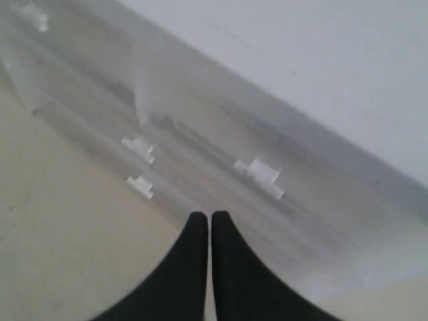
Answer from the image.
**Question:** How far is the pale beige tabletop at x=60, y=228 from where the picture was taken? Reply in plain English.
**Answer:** Its depth is about 327 millimetres.

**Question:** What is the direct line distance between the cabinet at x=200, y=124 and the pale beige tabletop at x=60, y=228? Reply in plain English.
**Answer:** That's roughly 205 millimetres.

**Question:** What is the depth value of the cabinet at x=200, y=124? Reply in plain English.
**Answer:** Roughly 215 millimetres from the viewpoint.

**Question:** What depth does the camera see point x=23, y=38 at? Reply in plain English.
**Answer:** Depth: 261 millimetres.

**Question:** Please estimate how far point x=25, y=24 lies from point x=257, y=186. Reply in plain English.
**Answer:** Best guess: 200 millimetres.

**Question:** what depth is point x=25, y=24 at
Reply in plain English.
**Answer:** Roughly 238 millimetres from the viewpoint.

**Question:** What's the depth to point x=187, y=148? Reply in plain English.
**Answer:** 226 millimetres or so.

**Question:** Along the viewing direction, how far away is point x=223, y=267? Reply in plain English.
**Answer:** 81 millimetres from the camera.

